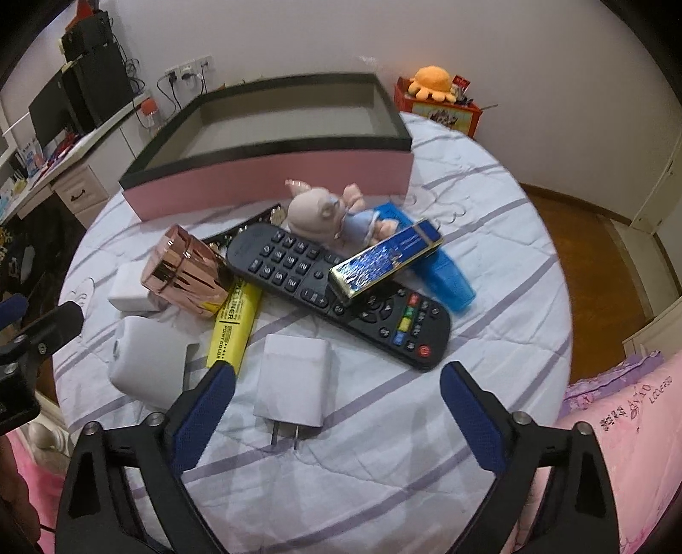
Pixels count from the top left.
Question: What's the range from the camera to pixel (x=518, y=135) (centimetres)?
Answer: approximately 96.8 cm

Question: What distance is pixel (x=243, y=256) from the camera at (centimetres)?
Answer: approximately 15.9 cm

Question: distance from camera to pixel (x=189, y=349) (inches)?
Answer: approximately 6.1 in

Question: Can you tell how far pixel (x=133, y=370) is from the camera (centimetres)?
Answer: approximately 10.5 cm

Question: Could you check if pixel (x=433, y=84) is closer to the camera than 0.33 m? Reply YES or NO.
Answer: NO

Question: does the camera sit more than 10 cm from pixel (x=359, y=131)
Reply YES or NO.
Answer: YES

